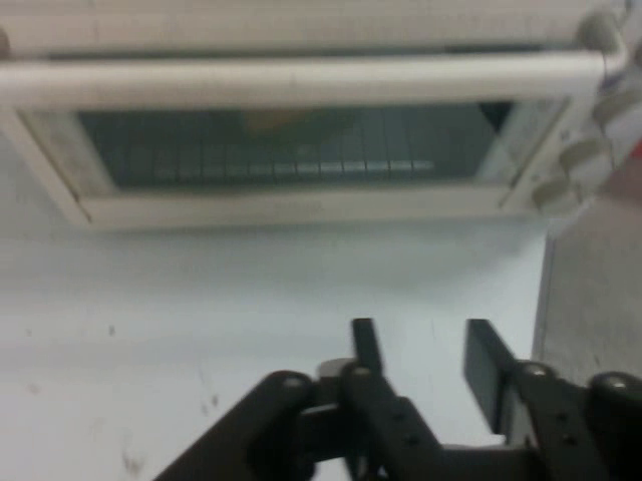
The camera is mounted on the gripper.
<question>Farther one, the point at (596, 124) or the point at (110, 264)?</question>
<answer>point at (110, 264)</answer>
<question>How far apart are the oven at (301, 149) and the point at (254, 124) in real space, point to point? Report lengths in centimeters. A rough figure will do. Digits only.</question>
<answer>5</answer>
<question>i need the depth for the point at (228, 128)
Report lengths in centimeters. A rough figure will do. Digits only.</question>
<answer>60</answer>
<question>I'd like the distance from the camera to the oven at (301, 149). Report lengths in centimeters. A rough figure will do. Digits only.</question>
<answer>61</answer>
